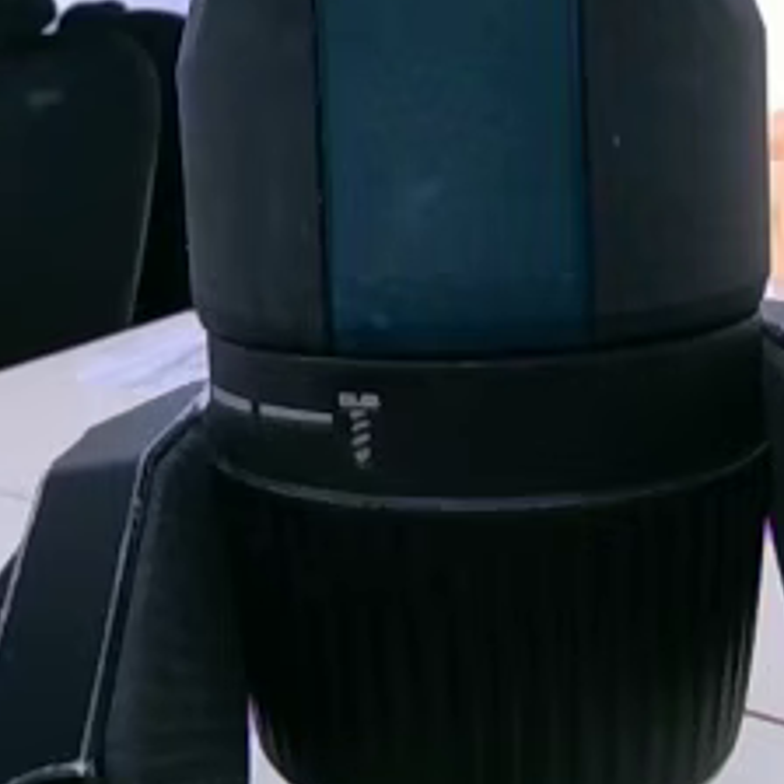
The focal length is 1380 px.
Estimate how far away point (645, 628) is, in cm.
8.4
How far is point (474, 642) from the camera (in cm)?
8.3
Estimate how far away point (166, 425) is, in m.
0.09
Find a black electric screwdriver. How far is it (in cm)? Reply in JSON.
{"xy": [470, 82], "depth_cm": 7.6}
